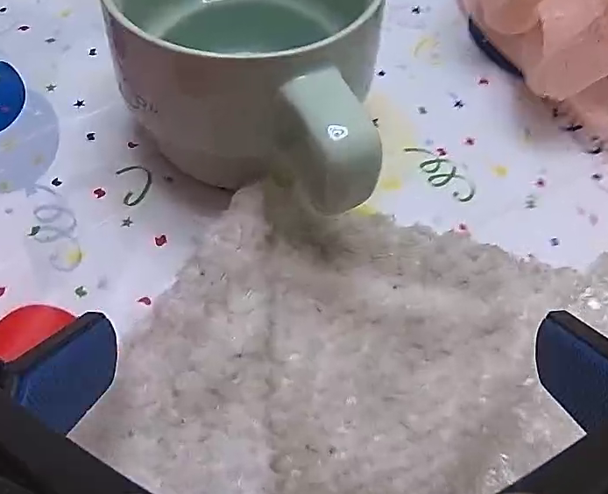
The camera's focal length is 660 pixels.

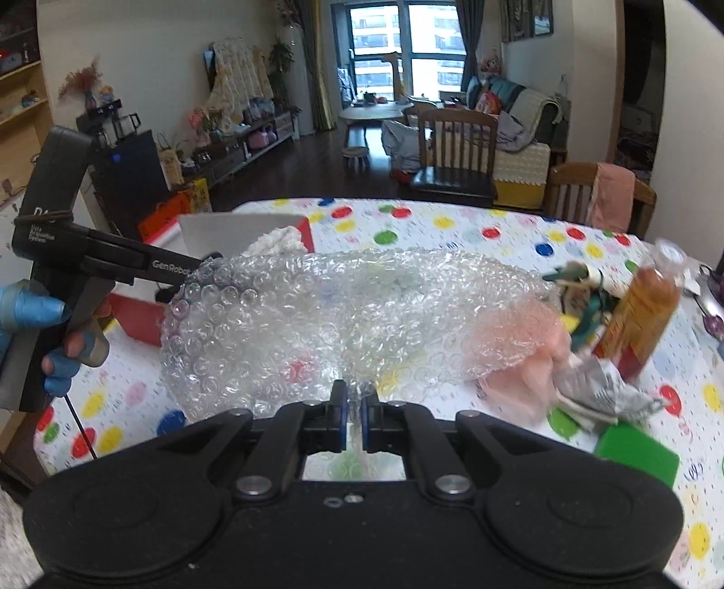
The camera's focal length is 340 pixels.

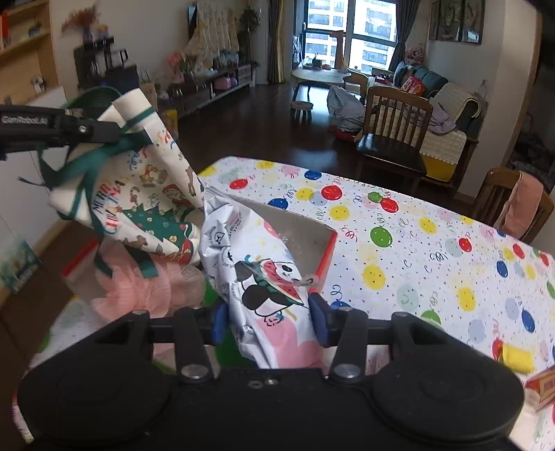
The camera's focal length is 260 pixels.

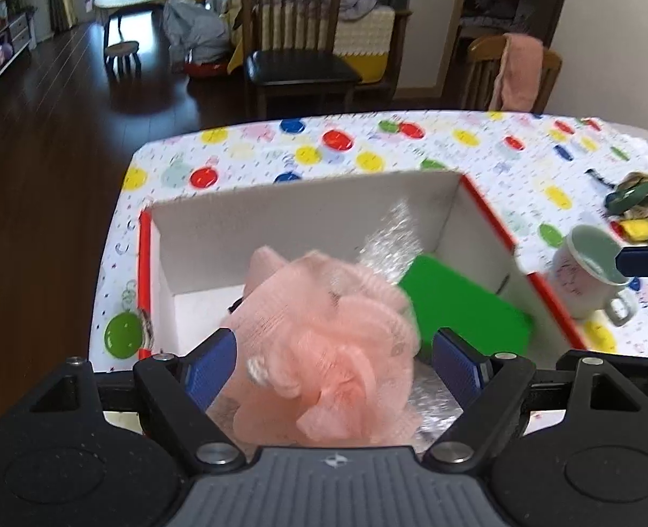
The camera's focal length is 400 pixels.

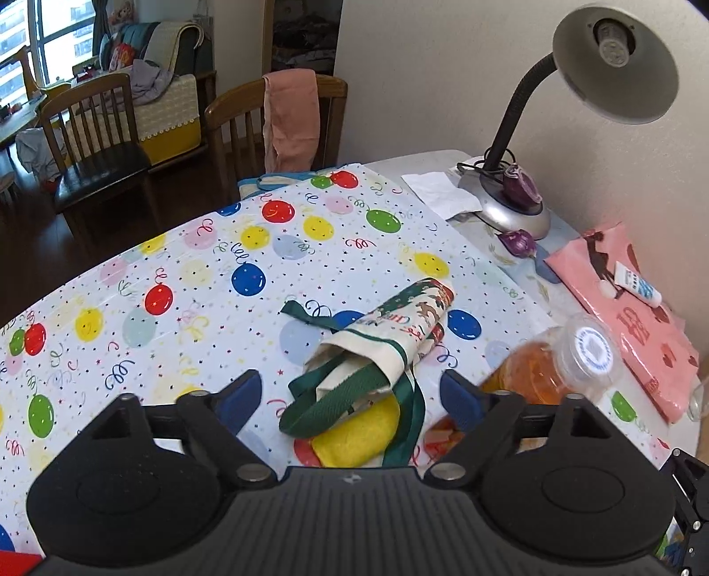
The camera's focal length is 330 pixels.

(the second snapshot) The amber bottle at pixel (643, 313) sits 24 centimeters from the camera.
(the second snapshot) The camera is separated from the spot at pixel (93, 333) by 17 centimeters.
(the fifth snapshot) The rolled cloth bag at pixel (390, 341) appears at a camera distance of 23 centimeters.
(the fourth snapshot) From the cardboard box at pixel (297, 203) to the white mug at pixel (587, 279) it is 28 centimeters.
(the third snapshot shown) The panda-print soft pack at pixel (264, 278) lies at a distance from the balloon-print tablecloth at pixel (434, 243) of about 42 centimeters.
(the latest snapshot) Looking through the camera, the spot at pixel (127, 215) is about 134 centimeters away.
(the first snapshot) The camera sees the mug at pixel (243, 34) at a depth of 23 centimeters.
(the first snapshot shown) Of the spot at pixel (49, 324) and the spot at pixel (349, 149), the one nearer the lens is the spot at pixel (349, 149).
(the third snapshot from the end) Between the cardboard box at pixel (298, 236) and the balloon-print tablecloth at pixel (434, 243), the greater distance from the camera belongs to the balloon-print tablecloth.
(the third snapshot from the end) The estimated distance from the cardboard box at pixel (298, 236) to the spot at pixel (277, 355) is 22 centimeters.
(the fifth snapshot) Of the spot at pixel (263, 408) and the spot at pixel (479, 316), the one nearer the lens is the spot at pixel (263, 408).
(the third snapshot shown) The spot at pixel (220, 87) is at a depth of 307 centimeters.
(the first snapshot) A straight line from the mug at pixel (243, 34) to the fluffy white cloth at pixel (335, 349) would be 12 centimeters long.
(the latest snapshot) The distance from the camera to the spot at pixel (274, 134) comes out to 81 centimeters.
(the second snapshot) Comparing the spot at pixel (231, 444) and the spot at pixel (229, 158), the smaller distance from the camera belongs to the spot at pixel (231, 444).
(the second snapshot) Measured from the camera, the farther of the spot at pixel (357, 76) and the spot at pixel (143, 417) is the spot at pixel (357, 76).
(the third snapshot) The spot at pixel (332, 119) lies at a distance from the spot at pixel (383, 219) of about 233 centimeters.
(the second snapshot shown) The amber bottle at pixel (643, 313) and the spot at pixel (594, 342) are 13 centimeters apart.
